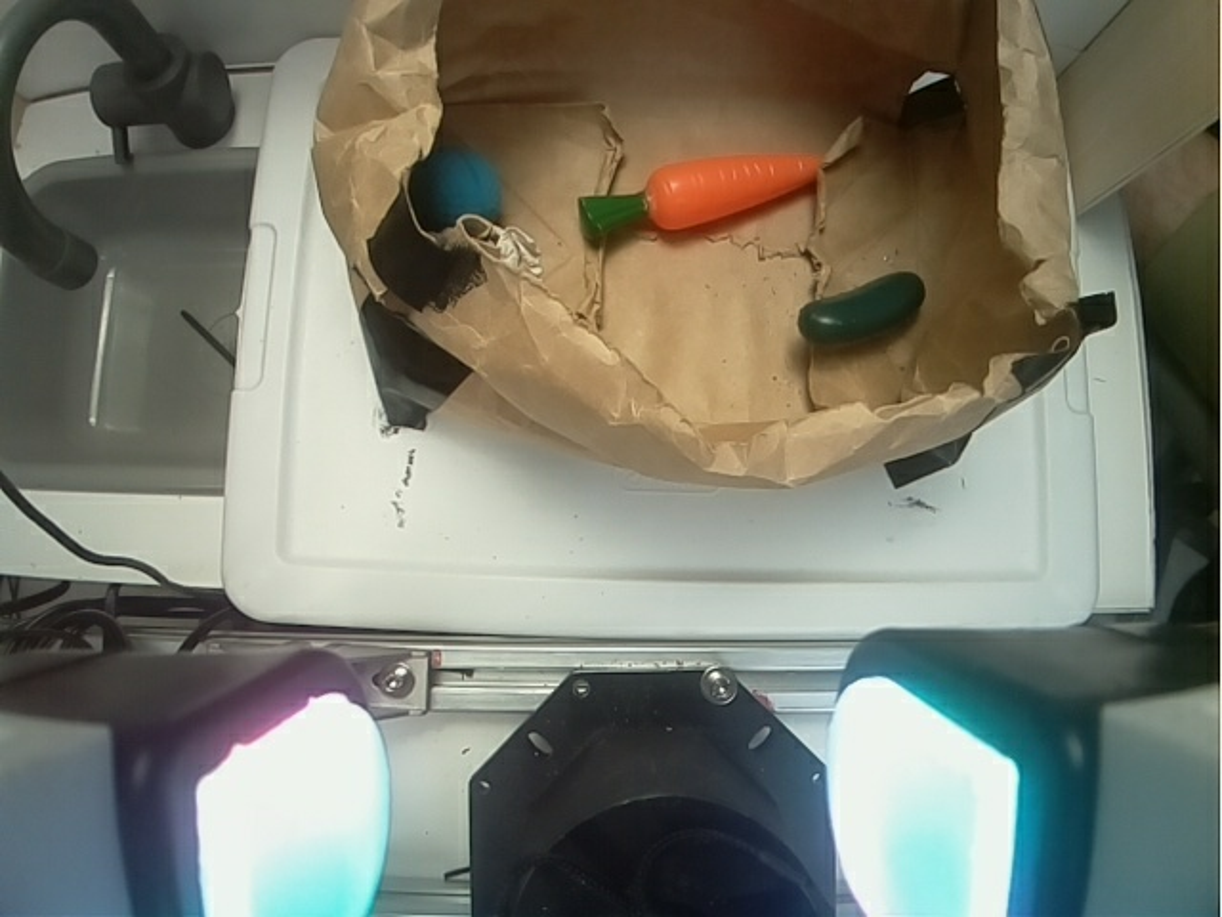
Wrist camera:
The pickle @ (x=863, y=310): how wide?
2.3 cm
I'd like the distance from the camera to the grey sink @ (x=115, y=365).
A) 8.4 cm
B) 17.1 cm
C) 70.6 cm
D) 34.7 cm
D
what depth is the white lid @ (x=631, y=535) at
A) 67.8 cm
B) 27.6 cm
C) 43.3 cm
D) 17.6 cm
B
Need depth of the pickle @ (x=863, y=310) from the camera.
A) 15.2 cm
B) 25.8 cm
B
